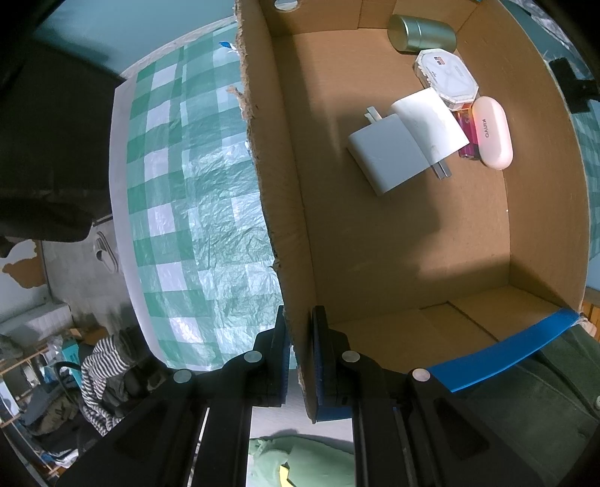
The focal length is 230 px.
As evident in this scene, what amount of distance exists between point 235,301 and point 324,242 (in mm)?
100

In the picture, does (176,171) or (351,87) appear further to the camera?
(176,171)

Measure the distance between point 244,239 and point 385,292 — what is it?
0.438ft

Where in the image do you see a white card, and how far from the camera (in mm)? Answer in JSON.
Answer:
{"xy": [431, 124], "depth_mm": 140}

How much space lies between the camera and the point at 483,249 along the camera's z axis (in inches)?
6.93

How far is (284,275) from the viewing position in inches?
3.42

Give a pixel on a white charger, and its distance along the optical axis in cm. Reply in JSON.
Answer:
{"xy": [386, 159], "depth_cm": 15.0}

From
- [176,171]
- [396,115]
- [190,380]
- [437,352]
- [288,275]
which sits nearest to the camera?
[190,380]

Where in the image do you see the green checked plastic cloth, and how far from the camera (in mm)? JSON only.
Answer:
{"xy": [187, 195], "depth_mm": 197}

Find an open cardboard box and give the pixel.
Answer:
(277,209)

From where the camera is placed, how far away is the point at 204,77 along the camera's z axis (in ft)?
0.575

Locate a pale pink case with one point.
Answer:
(491,131)

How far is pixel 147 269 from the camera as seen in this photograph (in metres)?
0.214

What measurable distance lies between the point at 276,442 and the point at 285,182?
72.8 cm

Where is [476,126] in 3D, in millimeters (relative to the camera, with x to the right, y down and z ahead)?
(173, -122, 148)

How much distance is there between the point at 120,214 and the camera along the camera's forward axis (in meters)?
0.208

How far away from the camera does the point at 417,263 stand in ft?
0.607

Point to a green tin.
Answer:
(419, 33)

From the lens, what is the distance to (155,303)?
21.9 centimetres

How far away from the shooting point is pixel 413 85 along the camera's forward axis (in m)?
0.159

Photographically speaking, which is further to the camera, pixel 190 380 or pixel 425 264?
pixel 425 264

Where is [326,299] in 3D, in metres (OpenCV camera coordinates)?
(0.024, 0.041, 0.195)

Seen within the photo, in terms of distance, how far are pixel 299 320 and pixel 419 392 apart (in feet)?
0.201
